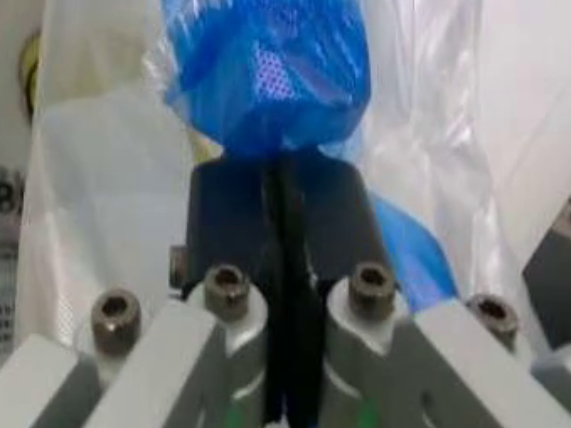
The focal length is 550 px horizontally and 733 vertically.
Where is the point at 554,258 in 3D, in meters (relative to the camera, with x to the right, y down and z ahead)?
(0.561, 0.066, 1.238)

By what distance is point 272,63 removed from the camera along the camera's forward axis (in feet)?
0.34

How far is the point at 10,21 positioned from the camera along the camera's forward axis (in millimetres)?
246

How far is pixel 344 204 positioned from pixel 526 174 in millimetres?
499

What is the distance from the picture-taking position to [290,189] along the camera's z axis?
0.11 metres

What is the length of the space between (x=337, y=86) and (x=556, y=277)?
1209 mm

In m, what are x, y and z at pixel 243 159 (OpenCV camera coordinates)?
(-0.009, -0.009, 0.115)

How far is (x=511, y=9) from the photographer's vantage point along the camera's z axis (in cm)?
42.6

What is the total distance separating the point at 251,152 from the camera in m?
0.11

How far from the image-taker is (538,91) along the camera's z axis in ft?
1.63

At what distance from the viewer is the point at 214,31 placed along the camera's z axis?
0.11 metres

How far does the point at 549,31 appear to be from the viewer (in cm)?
46.2

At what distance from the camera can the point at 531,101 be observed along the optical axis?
0.50m

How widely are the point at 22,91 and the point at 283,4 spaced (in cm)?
20.9

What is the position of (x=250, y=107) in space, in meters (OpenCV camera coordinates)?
(-0.007, -0.015, 0.103)
